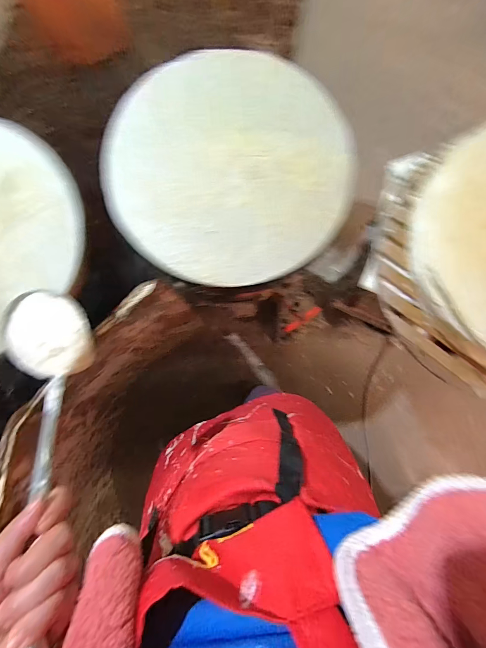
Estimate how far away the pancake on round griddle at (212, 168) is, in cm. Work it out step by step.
Opposite edges: (99, 168), (357, 168)
Physical span ~ 40.2 cm
Span in pixels = 357 - 99 = 258 px
Focal length ~ 320 px
Depth = focal length * physical span / span in pixels = 320 * 40.2 / 258 = 49.9 cm
